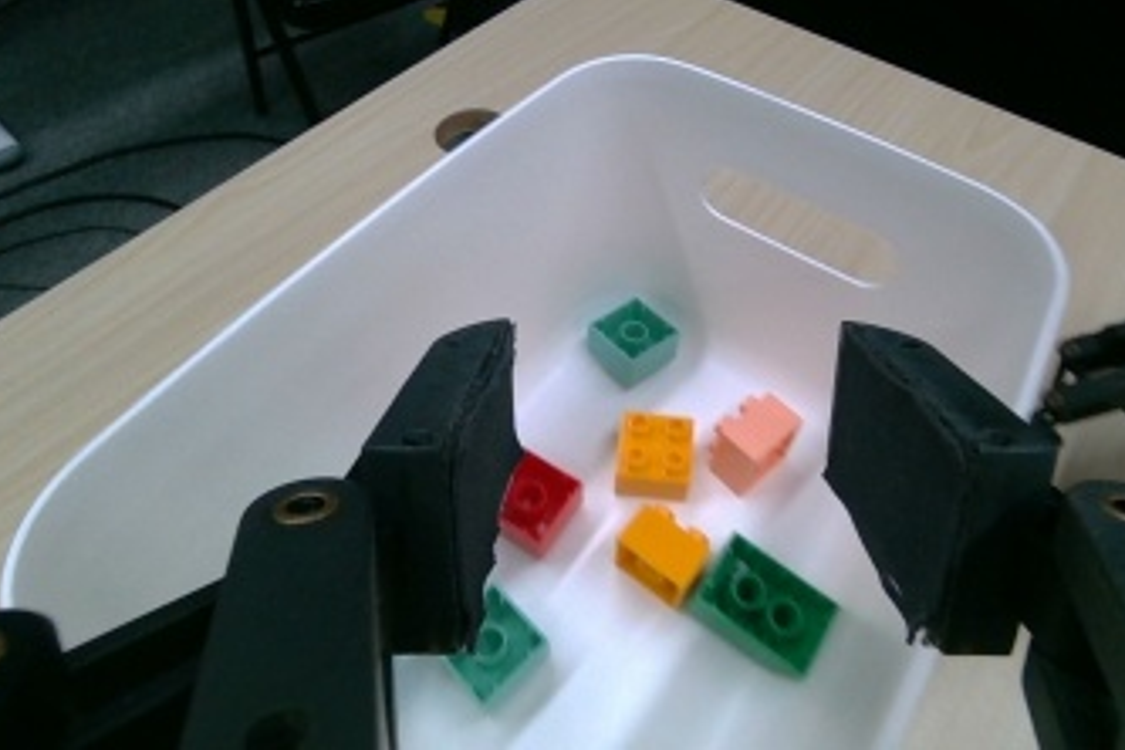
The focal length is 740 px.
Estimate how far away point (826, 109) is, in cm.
50.3
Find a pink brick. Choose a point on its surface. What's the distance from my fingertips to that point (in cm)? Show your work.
Where the fingertips would meet: pixel (677, 393), depth ≈ 11.4 cm
Pink brick: pixel (755, 440), depth ≈ 30.5 cm
Ahead = object depth − fingertip depth = 30.5 − 11.4 = 19.1 cm
Right of the fingertips ≈ 4.9 cm
Down from the fingertips ≈ 3.2 cm
Total distance = √(ahead² + right² + down²) = √(19.1² + 4.9² + 3.2²) = 20.0 cm
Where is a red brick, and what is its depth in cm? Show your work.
Location: (538, 501)
Edge pixels: (514, 541), (557, 468)
Apparent size = √((557 − 514)² + (541 − 468)²) = 85 px
Actual size ≈ 3.4 cm
Distance = focal length × actual size / apparent size = 740 × 3.4 / 85 = 29.6 cm
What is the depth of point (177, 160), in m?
1.39
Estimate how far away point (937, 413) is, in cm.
7.8
